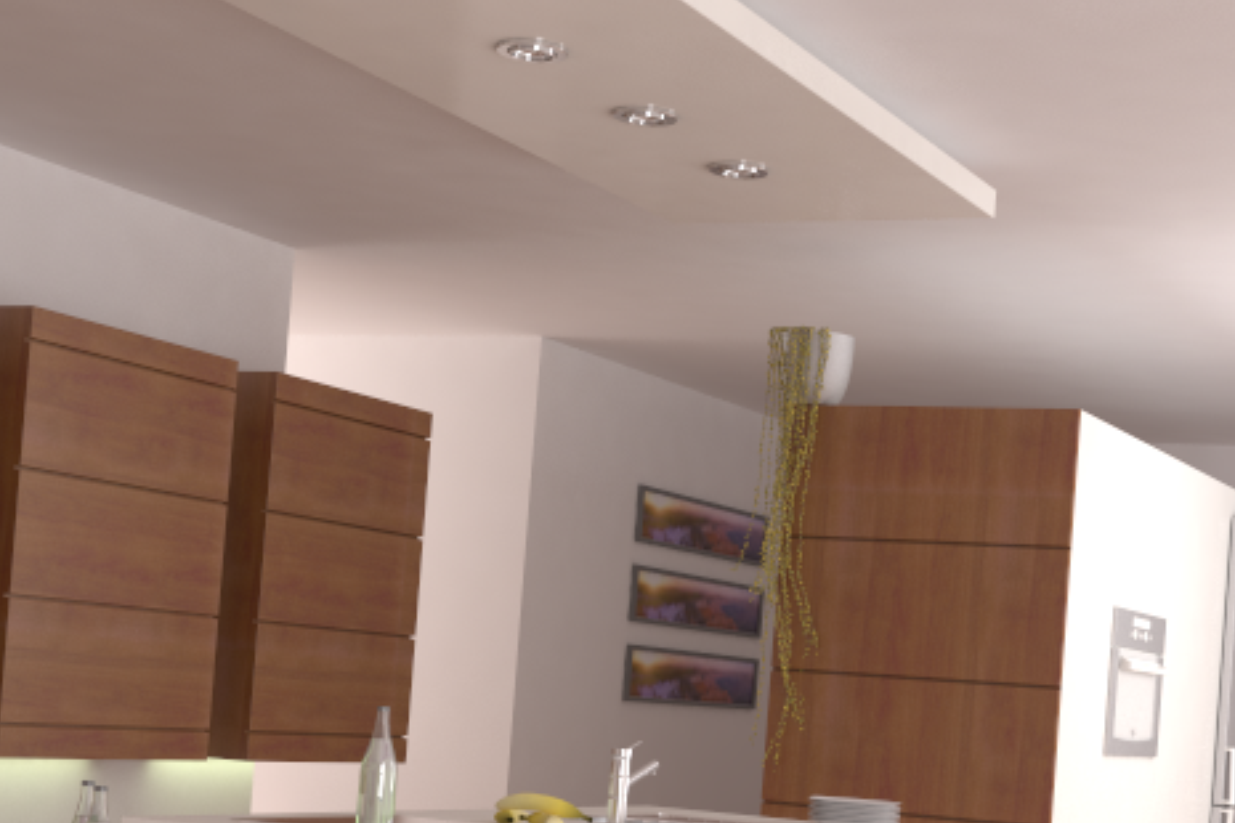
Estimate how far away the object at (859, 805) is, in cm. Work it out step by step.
Endpoints: (807, 801), (900, 809)
Actual span: about 23.2 cm
Span in the image = sqrt((900 - 807)^2 + (809 - 801)^2) = 93 px
Focal length: about 2360 px
Distance from the camera = focal length * actual span / span in the image = 2360 * 23.2 / 93 = 588.7 cm
